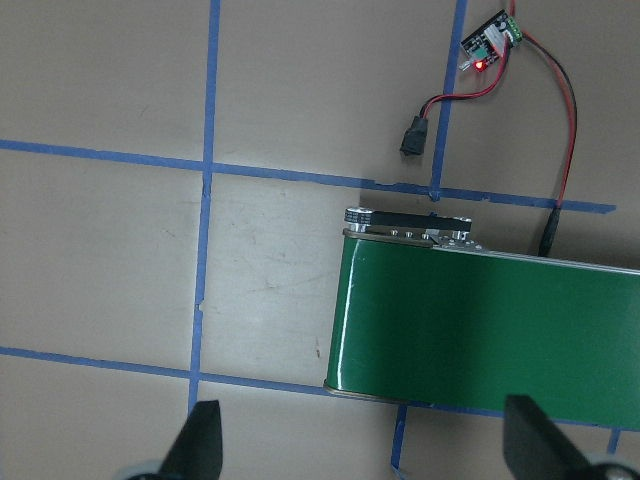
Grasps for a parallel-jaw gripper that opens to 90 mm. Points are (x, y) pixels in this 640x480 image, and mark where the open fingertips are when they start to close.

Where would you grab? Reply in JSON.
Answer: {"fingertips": [[394, 129], [435, 143]]}

